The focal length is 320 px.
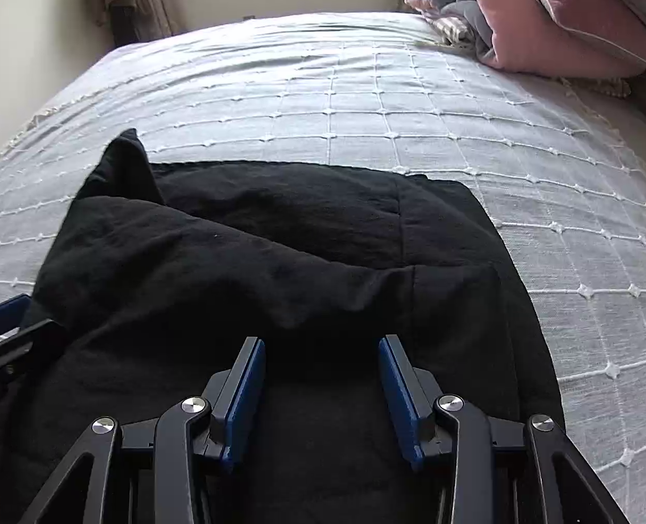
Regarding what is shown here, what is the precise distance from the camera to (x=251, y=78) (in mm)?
481

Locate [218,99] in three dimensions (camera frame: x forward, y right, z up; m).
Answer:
(0.432, -0.162, 0.253)

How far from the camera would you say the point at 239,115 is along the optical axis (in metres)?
0.38

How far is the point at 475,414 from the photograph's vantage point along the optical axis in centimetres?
6.8

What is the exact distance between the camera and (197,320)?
0.12 m

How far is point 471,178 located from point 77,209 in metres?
0.32

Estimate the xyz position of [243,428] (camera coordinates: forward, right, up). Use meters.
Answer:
(0.078, -0.022, -0.046)

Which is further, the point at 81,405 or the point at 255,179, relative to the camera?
the point at 255,179

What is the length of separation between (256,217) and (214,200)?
32mm

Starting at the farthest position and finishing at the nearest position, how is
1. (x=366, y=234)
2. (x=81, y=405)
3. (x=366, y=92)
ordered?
(x=366, y=92) → (x=366, y=234) → (x=81, y=405)

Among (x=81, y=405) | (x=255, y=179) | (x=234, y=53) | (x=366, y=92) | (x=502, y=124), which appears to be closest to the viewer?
(x=81, y=405)

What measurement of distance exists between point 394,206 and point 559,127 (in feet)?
1.27

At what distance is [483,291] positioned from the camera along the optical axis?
0.13 metres

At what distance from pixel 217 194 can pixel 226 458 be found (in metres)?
0.15

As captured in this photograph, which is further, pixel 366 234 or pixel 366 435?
pixel 366 234

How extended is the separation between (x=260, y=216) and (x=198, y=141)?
244mm

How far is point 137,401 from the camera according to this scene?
103 mm

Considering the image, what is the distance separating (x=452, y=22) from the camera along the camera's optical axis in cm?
55.4

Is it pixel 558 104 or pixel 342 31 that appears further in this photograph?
pixel 342 31

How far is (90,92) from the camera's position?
0.65 m

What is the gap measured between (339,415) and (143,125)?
0.49 metres

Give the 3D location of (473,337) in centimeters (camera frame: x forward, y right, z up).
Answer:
(11.6, 6.1, -3.0)

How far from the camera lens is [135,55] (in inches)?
34.34
